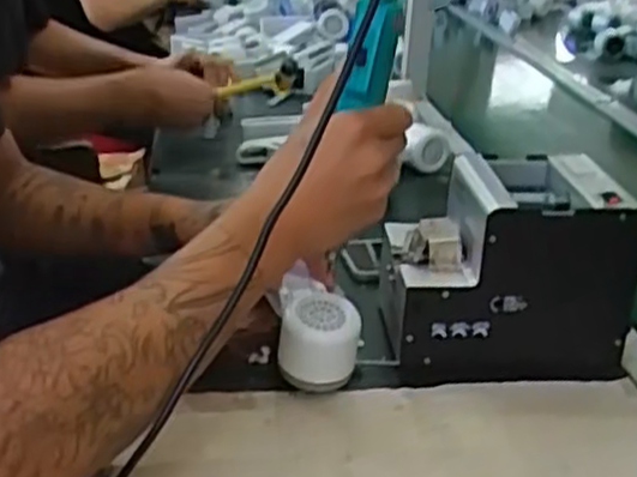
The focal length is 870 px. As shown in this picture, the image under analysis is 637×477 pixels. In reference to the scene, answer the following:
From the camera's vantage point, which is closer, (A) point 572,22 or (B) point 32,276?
(B) point 32,276

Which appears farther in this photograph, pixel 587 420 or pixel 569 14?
pixel 569 14

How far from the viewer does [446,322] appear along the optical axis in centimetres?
66.3

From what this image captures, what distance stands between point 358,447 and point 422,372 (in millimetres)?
114

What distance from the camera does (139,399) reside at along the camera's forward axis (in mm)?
499

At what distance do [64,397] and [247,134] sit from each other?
2.207 ft

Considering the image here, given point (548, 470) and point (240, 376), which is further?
point (240, 376)

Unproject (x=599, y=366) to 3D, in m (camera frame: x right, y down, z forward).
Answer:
(0.221, 0.101, 0.685)

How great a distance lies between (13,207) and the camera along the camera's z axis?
2.652ft

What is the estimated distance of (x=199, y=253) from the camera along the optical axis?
1.768 ft

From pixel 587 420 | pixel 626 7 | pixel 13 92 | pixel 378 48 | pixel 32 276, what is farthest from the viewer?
pixel 626 7

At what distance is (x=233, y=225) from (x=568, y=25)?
157.2 centimetres

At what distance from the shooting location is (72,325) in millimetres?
489

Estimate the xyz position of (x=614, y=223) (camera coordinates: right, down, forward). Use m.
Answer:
(0.215, -0.011, 0.630)

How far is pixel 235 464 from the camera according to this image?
576mm

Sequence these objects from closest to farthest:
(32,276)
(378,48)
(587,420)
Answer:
1. (378,48)
2. (587,420)
3. (32,276)

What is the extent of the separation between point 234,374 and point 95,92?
468mm

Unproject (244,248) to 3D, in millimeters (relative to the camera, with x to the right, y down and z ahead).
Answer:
(-47, 6, 551)

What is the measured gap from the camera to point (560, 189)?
688 mm

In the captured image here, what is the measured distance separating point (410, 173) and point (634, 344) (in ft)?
1.361

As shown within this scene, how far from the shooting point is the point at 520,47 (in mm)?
2083

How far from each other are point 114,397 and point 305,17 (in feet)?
3.428

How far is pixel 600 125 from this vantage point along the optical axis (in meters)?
2.706
